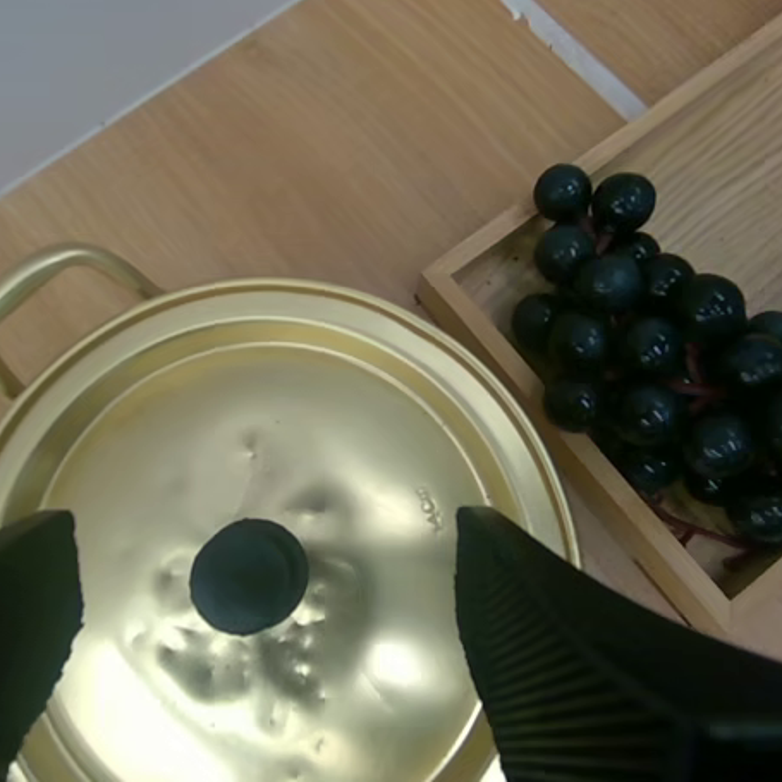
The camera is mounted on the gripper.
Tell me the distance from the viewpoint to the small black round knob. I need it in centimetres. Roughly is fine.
15
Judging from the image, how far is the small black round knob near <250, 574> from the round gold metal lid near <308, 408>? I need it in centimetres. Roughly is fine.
5
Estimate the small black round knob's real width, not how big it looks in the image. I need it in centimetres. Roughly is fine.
3
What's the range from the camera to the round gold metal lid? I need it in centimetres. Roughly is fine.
19
